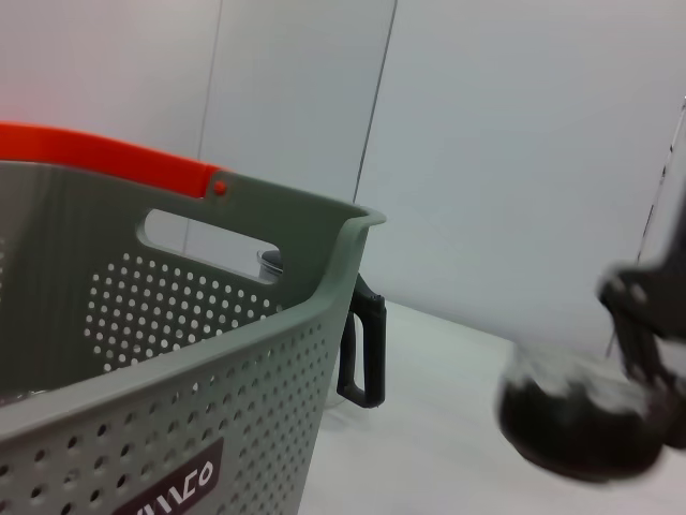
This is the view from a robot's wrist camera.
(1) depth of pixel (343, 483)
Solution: 44.9 cm
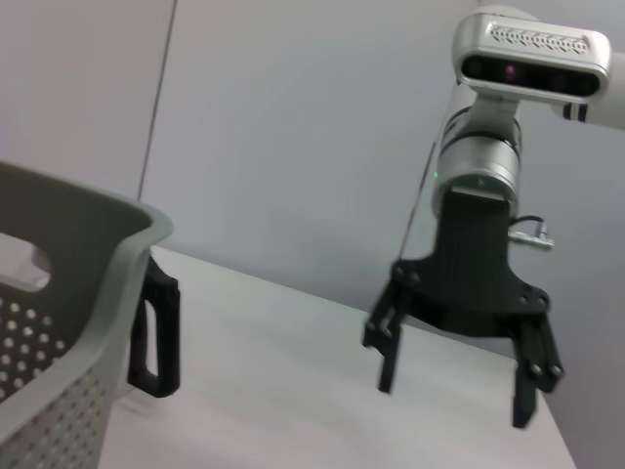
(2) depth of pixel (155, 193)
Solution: 86.1 cm
